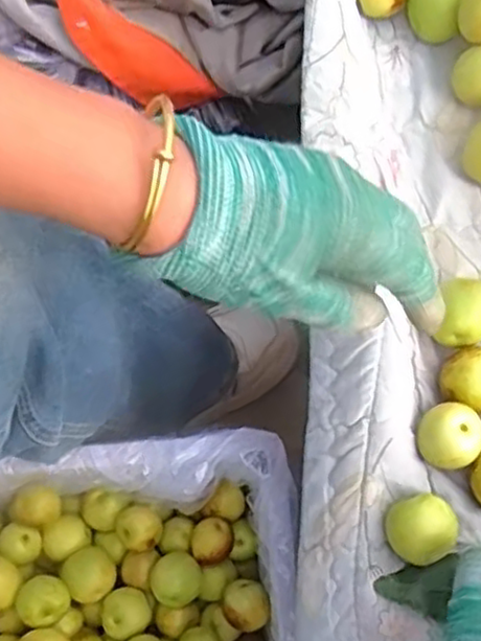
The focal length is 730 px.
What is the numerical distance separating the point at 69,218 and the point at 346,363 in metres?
0.19

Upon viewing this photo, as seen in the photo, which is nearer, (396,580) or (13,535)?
(396,580)

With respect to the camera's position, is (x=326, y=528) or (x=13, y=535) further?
(x=13, y=535)

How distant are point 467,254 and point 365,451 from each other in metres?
0.14

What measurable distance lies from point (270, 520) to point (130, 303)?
181 millimetres

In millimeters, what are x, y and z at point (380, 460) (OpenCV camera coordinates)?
(73, 74, 374)

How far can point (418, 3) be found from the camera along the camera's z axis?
46.0cm

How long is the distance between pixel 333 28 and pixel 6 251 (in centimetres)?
23.6

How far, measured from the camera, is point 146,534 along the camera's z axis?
53.4cm

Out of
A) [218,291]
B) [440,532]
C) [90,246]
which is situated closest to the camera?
[218,291]

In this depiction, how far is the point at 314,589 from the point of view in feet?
1.23

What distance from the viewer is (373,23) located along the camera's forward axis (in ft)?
1.55

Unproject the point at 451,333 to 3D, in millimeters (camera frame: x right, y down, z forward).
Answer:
(114, 7, 393)

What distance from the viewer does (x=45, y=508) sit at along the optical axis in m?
0.55

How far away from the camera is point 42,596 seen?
512 millimetres

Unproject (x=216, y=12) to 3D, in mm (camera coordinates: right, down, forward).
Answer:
(-18, -235, 585)

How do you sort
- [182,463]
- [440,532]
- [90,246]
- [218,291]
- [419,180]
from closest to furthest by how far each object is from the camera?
1. [218,291]
2. [440,532]
3. [90,246]
4. [419,180]
5. [182,463]

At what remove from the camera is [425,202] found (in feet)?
1.43

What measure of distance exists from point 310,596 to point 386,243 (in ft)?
0.66

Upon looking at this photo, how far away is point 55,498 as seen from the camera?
0.55 metres

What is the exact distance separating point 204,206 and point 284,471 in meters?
0.30

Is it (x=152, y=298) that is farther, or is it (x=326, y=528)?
(x=152, y=298)

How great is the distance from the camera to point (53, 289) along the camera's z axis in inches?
13.80
